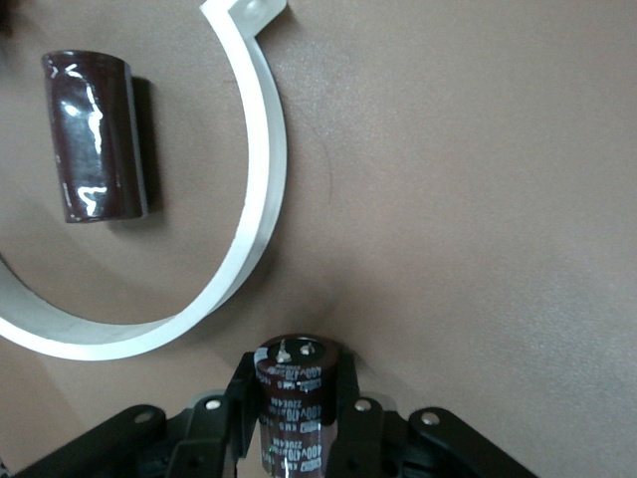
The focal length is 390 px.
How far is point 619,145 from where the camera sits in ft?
0.445

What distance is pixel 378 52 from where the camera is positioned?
0.474 feet

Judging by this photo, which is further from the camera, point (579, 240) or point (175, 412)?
point (175, 412)

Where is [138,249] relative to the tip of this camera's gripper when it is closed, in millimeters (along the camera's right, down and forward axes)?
(-71, -59, 6)

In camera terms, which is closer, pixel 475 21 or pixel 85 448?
pixel 85 448

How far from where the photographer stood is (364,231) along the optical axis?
15.4cm

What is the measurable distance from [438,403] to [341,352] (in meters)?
0.045

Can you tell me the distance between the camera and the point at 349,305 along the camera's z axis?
15.8 centimetres

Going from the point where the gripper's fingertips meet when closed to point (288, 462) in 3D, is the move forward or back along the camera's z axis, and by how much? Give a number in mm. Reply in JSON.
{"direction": "back", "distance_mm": 28}

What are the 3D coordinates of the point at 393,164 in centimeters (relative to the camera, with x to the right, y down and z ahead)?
(2.8, -3.0, 14.9)

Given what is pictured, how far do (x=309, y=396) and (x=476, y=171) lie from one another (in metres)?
0.102

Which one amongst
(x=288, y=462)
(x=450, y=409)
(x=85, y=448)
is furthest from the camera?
(x=450, y=409)

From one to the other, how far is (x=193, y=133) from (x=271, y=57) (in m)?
0.044

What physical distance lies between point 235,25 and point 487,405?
170 millimetres

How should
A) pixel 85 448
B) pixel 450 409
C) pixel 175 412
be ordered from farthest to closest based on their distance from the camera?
pixel 175 412 > pixel 450 409 > pixel 85 448

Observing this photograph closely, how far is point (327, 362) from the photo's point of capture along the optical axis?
0.137 meters

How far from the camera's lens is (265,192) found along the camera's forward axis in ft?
0.439

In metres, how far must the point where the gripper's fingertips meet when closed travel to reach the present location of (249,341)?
0.029

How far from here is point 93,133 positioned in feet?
0.463

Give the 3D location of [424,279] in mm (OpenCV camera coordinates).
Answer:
(41, 14, 152)

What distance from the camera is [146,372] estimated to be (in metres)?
0.177

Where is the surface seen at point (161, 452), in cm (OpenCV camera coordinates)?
(-4.4, 5.8, 10.6)

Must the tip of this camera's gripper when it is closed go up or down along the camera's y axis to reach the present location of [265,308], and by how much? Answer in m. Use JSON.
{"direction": "up", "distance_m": 0.035}

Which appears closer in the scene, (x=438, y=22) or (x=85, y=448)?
(x=85, y=448)

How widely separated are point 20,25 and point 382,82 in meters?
0.159

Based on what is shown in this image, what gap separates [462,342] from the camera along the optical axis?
0.502ft

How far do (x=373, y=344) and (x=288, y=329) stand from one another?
0.119 feet
